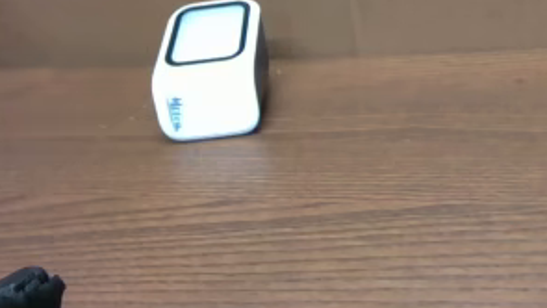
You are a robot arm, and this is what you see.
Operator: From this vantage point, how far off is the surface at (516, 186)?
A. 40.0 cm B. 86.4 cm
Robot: A
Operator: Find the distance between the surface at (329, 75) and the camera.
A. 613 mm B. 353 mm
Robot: A
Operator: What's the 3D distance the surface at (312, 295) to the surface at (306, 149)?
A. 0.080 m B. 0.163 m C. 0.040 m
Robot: B
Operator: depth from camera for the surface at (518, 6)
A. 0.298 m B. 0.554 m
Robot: B
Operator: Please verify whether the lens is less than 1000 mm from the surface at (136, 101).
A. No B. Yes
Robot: B
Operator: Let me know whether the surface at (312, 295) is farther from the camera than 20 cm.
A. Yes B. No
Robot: A
